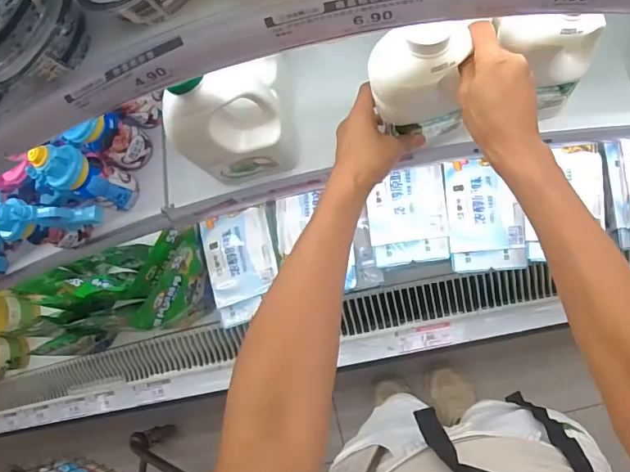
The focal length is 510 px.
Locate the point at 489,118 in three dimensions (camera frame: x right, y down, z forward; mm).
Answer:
(132, -97, 378)

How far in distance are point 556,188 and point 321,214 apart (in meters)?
0.196

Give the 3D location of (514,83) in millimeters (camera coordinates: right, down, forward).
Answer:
(151, -129, 374)

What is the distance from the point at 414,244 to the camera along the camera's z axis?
2.638ft

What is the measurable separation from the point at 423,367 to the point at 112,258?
837mm

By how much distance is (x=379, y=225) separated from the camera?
82.4 centimetres

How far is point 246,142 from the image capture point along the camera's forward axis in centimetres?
53.9

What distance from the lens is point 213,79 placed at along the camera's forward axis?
0.452 m

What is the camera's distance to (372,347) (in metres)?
0.909

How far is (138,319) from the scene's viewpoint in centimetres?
83.6

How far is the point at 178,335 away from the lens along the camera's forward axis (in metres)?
0.999

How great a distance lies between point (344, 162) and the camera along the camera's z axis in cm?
47.2

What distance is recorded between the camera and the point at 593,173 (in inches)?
27.69

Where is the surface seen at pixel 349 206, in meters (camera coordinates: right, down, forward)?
(0.030, -0.025, 0.444)
